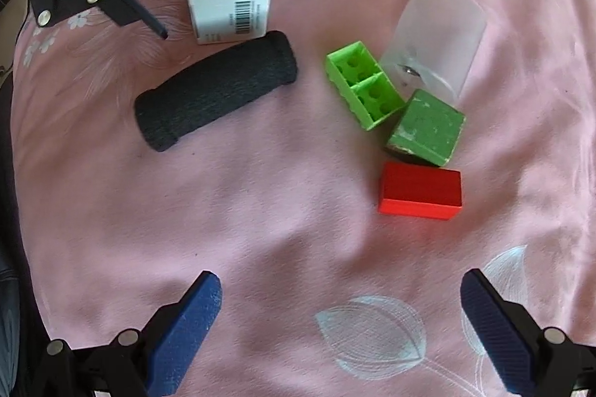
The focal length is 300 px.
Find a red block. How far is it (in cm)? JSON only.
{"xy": [412, 191], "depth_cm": 14.1}
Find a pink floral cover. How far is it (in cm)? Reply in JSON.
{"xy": [342, 380], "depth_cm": 13.6}
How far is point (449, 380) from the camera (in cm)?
13.4
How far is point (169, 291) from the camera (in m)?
0.140
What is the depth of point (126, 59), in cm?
15.3
